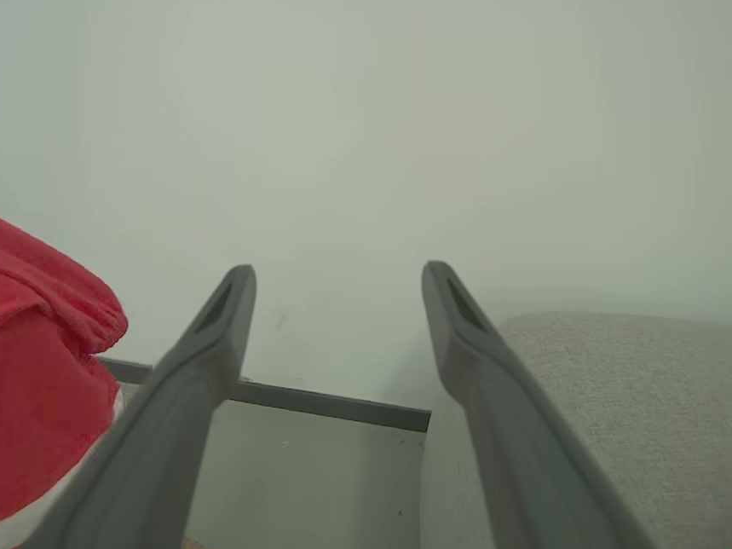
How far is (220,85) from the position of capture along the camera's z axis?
0.407 m

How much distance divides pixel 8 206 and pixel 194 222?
0.279 meters

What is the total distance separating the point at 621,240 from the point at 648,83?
0.150 meters

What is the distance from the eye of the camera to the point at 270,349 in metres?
0.595

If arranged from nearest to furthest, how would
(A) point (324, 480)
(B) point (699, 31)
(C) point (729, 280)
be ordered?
(B) point (699, 31) → (C) point (729, 280) → (A) point (324, 480)

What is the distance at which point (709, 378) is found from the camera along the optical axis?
32.7cm

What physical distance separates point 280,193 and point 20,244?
269 millimetres

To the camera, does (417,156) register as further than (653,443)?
Yes

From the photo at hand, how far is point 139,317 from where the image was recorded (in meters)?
0.593

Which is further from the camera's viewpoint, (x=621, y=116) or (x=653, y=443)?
(x=621, y=116)

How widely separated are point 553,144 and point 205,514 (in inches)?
23.65

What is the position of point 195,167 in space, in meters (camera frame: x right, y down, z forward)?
(-0.192, -0.121, 0.458)

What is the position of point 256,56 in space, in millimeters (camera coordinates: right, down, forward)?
(-103, -208, 389)

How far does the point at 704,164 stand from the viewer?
15.85 inches

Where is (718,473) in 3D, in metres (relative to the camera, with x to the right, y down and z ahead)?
(0.195, 0.111, 0.255)

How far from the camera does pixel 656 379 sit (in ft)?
1.064

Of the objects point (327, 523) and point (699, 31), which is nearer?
point (699, 31)

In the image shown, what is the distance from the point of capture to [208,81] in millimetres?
406

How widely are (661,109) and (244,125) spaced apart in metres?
0.380

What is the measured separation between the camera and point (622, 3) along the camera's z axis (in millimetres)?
341

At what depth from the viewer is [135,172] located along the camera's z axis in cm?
47.0

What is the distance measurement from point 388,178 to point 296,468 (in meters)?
0.446

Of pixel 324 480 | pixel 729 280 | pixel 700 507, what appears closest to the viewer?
pixel 700 507
